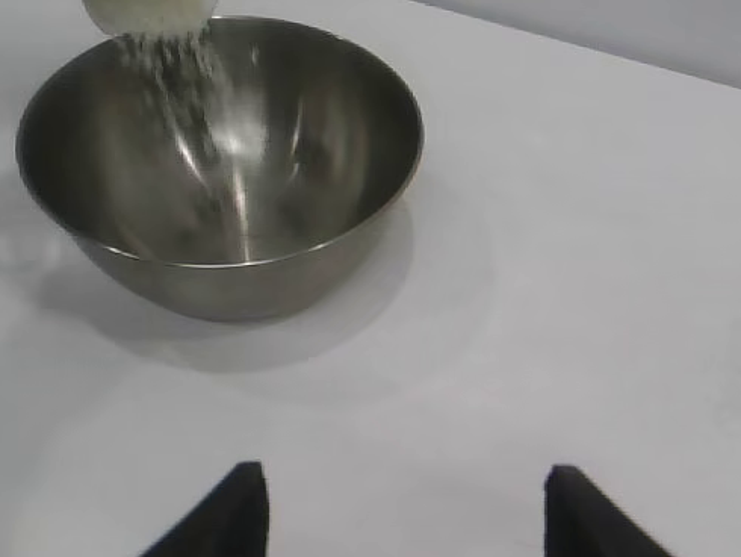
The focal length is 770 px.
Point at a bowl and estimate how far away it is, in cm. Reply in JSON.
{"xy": [229, 170], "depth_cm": 50.7}
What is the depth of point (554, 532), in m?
0.113
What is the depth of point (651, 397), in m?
0.425
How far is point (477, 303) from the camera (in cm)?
46.0
